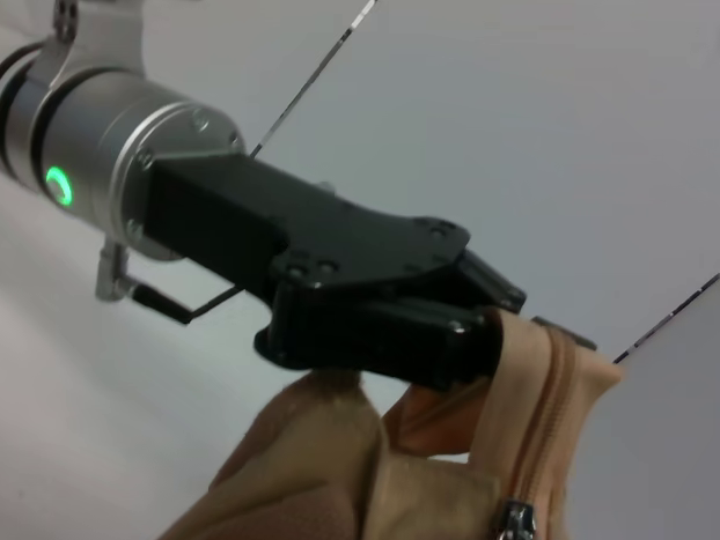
the spot at pixel (269, 236) distance to camera - 0.202 meters
point-to-point distance the spot at pixel (681, 46)–the spot at pixel (655, 103) - 0.049 meters
closer one (the spot at pixel (583, 74), the spot at pixel (78, 266)) - the spot at pixel (78, 266)
depth at the spot at pixel (681, 46) - 0.588 meters
